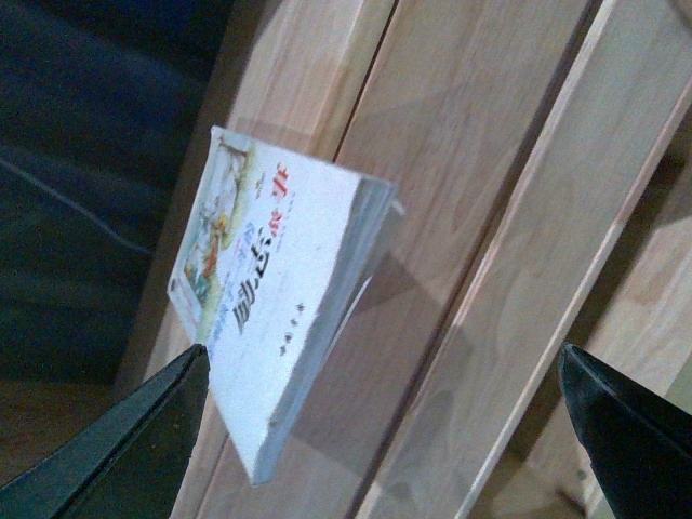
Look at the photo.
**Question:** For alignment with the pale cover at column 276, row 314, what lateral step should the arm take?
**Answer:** left 40 millimeters

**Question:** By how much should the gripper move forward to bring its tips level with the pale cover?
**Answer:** approximately 81 millimeters

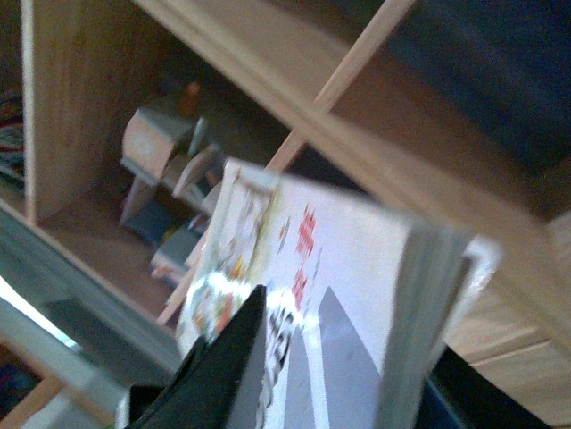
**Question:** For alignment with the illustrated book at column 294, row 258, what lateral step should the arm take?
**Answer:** left 5 millimeters

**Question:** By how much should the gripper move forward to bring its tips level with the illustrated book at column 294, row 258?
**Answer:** approximately 24 millimeters

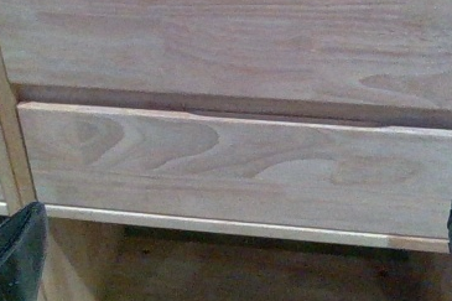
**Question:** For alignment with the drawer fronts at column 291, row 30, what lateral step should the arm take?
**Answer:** right 65 millimeters

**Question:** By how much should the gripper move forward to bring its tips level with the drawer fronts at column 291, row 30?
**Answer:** approximately 325 millimeters

